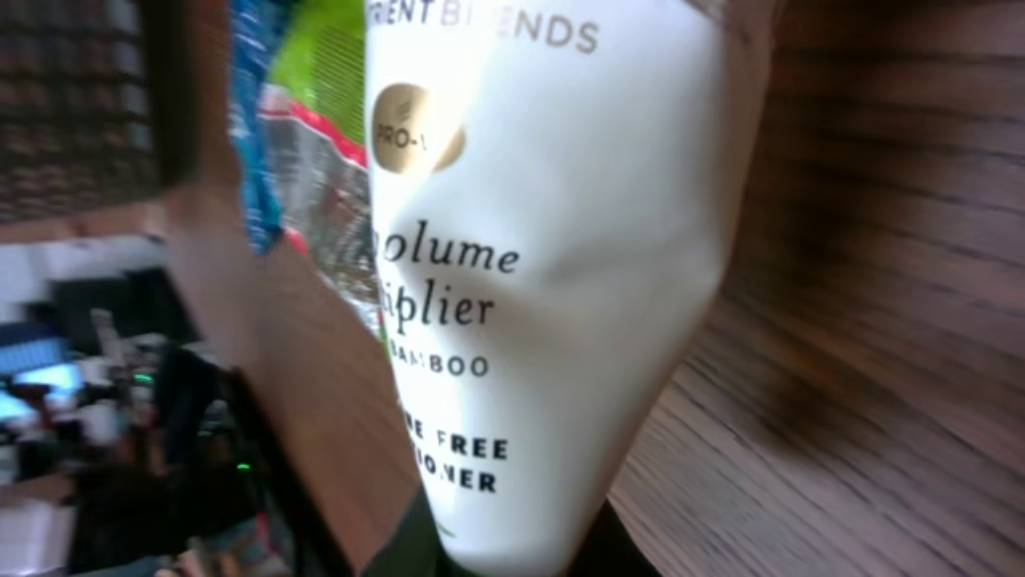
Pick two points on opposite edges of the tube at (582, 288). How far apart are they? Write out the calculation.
Physical size ≈ 4.2 cm
Endpoints: (380, 288), (716, 288)
Apparent size = 716 - 380 = 336 px
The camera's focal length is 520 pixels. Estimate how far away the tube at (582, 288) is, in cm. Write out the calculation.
Depth = focal length * physical size / apparent size = 520 * 4.2 / 336 = 6.5 cm
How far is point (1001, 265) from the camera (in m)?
0.10
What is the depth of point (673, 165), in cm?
6.1
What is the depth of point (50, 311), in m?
2.43
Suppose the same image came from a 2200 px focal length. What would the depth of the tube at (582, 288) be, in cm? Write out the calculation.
Depth = focal length * physical size / apparent size = 2200 * 4.2 / 336 = 27.5 cm
